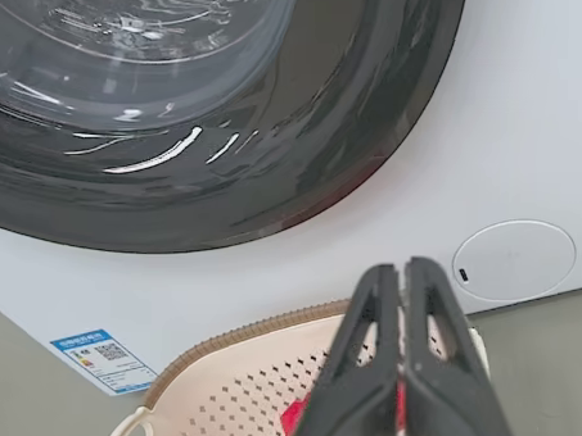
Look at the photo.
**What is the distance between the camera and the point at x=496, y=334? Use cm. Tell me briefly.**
From the viewpoint of this photo, the point at x=496, y=334 is 61.7 centimeters away.

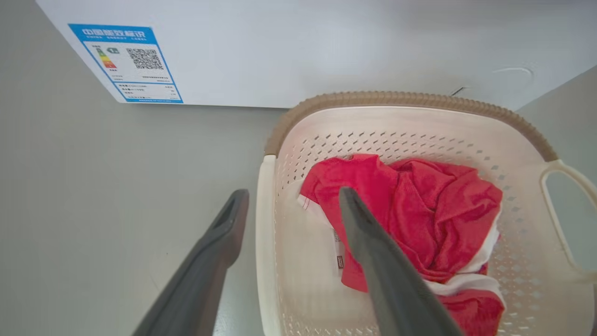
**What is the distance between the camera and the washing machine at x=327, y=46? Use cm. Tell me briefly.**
From the viewpoint of this photo, the washing machine at x=327, y=46 is 23.9 centimeters away.

